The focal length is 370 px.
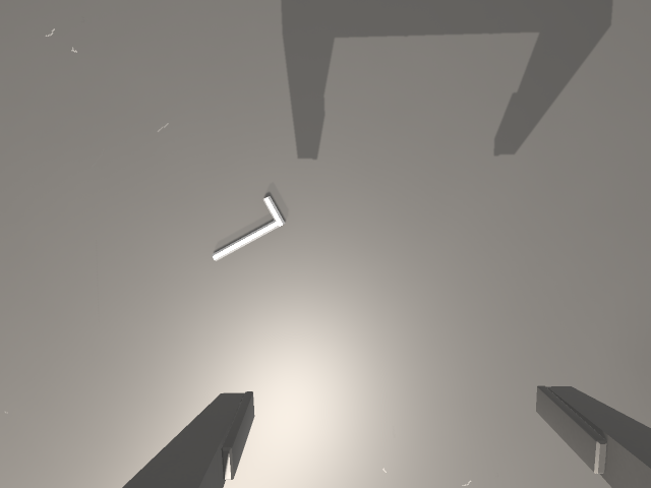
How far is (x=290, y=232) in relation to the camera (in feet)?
0.701

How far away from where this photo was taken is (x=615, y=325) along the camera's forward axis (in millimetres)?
217

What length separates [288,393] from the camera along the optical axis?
228 millimetres

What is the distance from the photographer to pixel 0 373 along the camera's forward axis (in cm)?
23.1

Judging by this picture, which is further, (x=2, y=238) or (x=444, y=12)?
(x=2, y=238)

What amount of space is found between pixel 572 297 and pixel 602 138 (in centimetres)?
9.0

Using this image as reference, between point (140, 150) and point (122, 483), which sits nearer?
point (140, 150)

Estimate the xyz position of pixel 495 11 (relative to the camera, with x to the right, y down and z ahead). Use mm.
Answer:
(90, -122, 194)

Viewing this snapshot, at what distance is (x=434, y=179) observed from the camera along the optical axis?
20.7cm

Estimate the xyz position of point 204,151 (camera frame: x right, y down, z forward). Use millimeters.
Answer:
(-68, -52, 208)

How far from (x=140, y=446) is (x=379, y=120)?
24.9cm

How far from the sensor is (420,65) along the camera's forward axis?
0.653 ft

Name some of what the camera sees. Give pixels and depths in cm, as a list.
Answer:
- hex key [254, 234]: 21.0 cm

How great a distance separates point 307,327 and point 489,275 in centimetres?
11.1

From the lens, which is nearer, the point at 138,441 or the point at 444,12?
the point at 444,12

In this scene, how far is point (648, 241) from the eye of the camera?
21.0 cm

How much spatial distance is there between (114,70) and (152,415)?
0.205 m

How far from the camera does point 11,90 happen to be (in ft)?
0.676
